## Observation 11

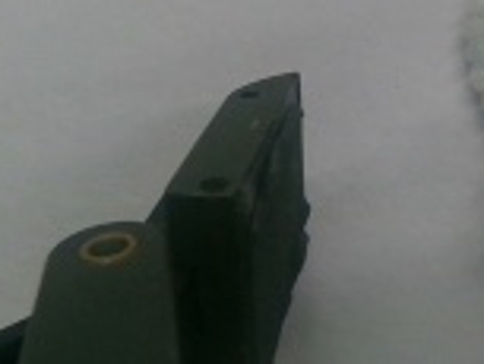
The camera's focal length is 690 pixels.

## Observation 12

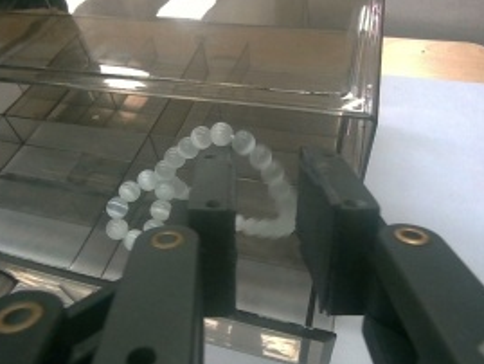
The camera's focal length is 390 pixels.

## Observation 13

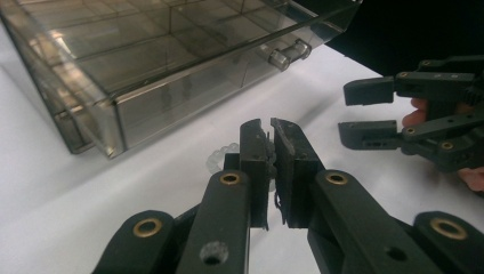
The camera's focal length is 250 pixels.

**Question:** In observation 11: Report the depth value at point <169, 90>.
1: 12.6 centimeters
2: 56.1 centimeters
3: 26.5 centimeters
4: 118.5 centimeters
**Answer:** 1

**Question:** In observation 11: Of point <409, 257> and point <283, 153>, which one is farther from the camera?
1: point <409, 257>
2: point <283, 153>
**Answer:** 1

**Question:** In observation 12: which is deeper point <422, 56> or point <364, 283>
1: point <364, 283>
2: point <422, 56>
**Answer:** 2

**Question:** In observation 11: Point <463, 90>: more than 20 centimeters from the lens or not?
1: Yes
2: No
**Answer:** 2

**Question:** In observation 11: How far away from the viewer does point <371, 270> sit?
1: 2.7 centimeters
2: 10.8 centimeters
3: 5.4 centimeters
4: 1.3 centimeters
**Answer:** 2

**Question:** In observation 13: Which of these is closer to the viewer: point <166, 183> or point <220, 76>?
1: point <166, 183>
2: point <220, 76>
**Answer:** 2

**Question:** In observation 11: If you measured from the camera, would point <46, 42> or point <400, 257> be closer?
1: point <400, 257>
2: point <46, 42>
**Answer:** 1

